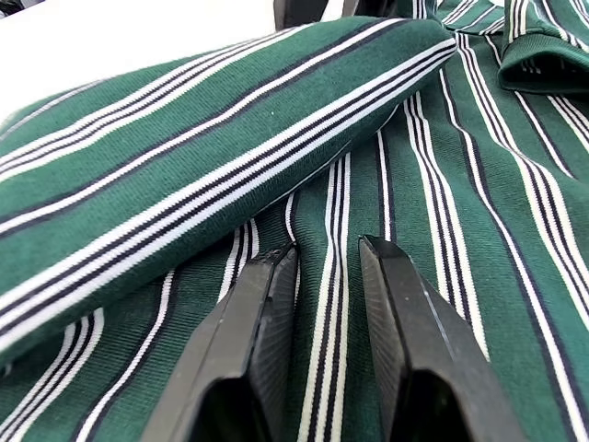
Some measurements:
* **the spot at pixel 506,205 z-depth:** 4.2in
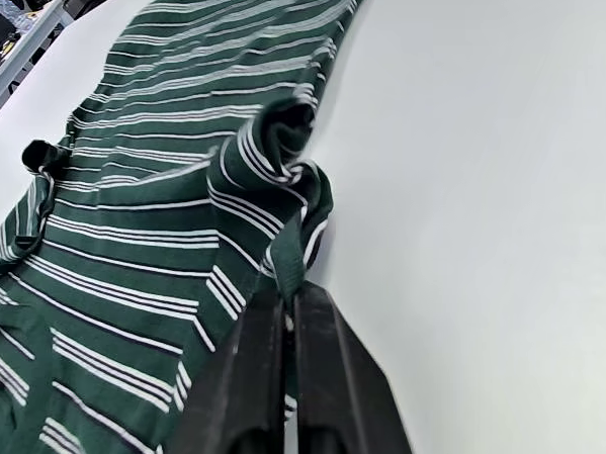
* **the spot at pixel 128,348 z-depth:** 6.4in
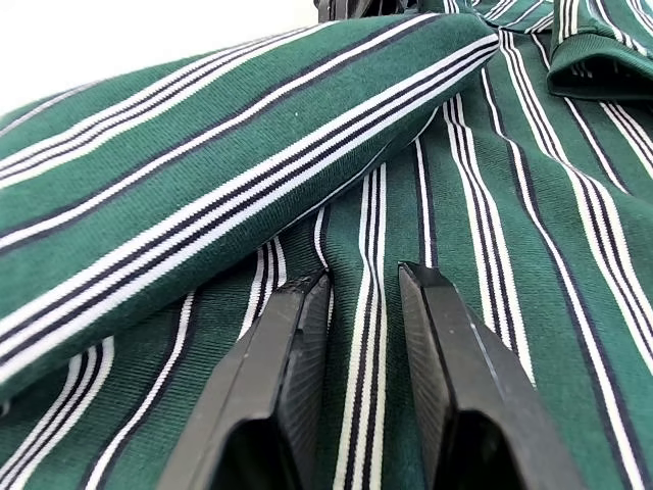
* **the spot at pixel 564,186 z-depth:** 4.5in
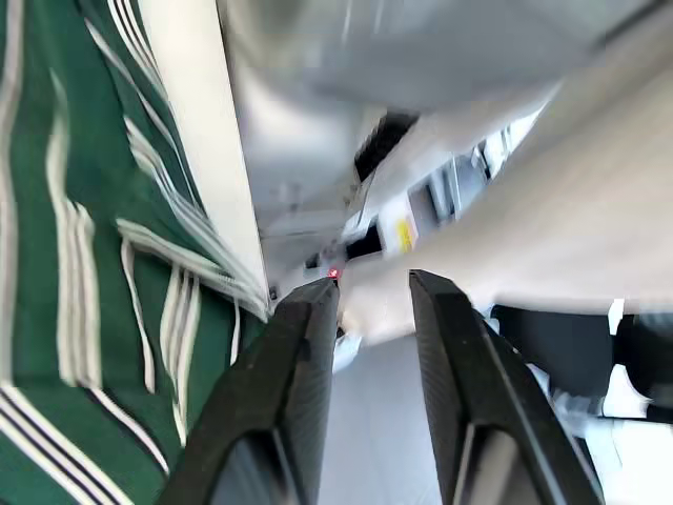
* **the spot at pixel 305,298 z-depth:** 3.0in
